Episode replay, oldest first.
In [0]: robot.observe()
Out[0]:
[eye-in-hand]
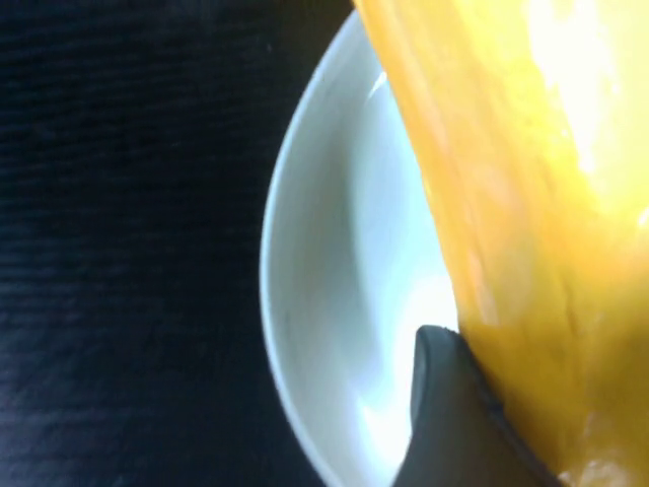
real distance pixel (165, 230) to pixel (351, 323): 0.055 metres
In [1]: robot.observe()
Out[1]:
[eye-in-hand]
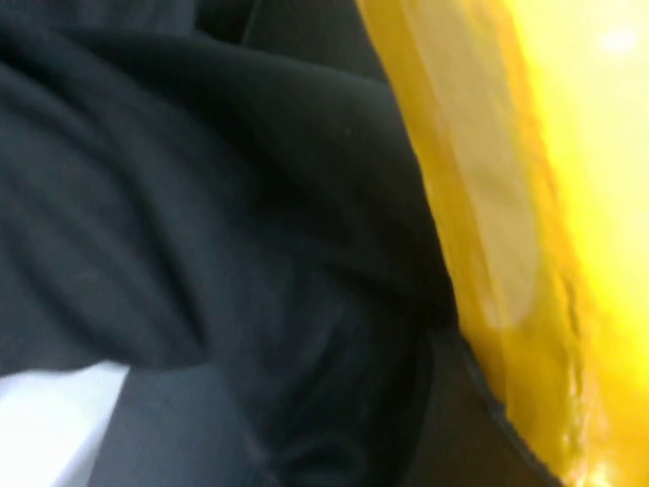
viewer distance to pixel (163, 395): 0.428 metres
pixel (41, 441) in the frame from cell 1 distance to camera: 0.481 metres
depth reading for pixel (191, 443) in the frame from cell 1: 0.424 metres
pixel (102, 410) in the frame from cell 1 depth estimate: 0.454 metres
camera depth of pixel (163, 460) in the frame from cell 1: 0.436 metres
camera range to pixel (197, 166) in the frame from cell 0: 0.158 metres
